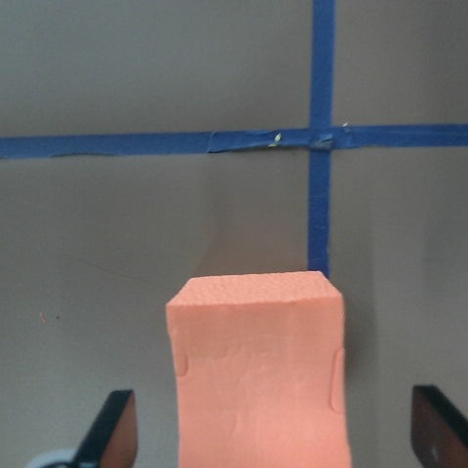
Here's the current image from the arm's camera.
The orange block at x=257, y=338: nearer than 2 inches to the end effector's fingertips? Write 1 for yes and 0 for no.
1
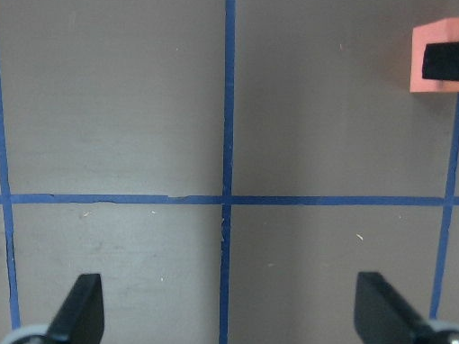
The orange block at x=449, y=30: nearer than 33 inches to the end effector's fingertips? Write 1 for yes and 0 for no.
1
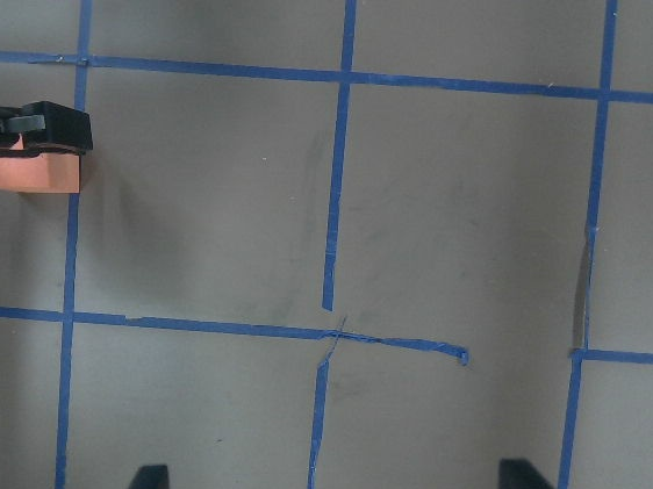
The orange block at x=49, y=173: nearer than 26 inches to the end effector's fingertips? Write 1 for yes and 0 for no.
1
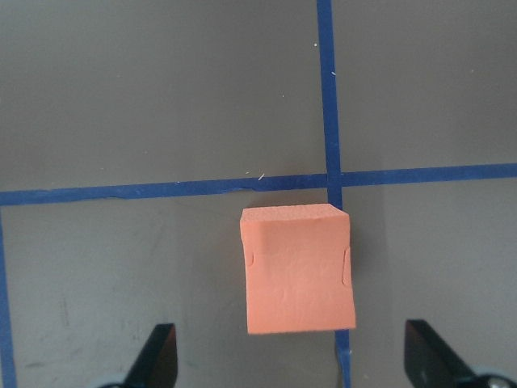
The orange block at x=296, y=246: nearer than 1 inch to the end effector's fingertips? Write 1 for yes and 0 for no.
0
